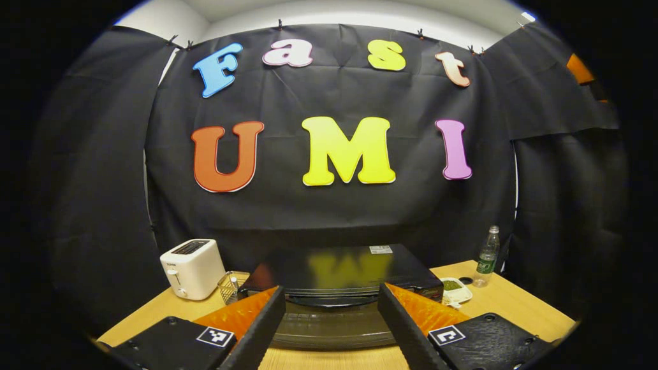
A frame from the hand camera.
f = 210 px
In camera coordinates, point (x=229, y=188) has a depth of 67.0 cm.
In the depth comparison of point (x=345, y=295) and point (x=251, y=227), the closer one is point (x=345, y=295).
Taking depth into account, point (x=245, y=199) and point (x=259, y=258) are 24.9 cm apart.
